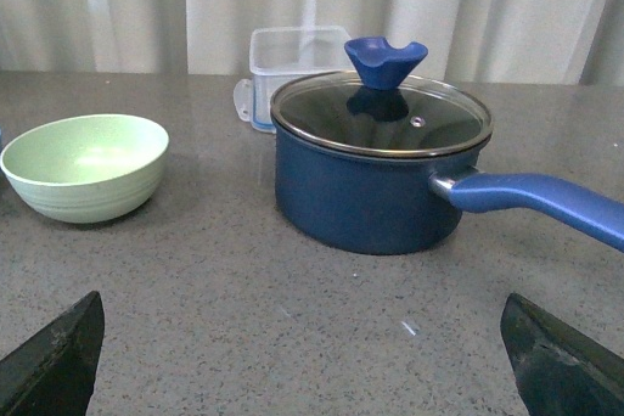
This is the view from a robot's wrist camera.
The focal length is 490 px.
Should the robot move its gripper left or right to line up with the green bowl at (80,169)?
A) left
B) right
A) left
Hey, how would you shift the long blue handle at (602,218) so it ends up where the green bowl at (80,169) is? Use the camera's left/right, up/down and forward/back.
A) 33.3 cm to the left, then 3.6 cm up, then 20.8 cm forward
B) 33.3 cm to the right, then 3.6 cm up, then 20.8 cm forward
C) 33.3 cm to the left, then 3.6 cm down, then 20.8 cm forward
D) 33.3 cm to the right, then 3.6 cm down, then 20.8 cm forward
A) 33.3 cm to the left, then 3.6 cm up, then 20.8 cm forward
